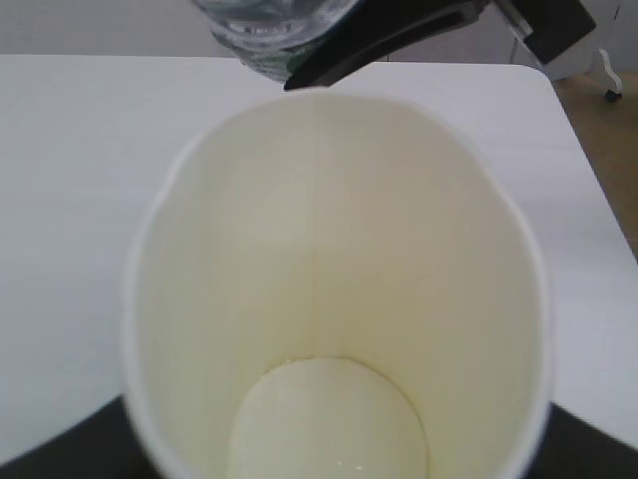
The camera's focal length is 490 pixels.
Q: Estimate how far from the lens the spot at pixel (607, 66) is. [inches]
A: 60.0 inches.
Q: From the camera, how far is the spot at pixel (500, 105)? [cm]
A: 40.0 centimeters.
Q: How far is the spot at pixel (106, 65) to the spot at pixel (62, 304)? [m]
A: 0.298 meters.
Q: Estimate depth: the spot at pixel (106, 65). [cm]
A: 47.9 centimeters.
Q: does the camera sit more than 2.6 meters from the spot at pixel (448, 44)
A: No.
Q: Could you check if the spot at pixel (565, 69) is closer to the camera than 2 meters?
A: Yes.
